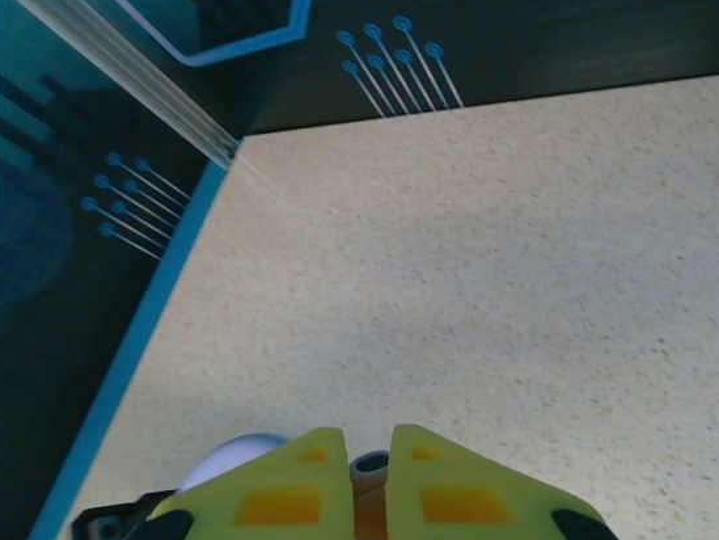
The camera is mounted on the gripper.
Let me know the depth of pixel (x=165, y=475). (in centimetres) 57.7 cm.
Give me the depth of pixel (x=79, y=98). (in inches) 26.7 in.
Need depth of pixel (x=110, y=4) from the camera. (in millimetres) 632 mm.
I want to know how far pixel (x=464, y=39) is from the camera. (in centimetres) 51.0 cm.
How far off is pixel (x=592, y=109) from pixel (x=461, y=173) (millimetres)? 142 mm.
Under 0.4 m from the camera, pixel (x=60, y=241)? No.
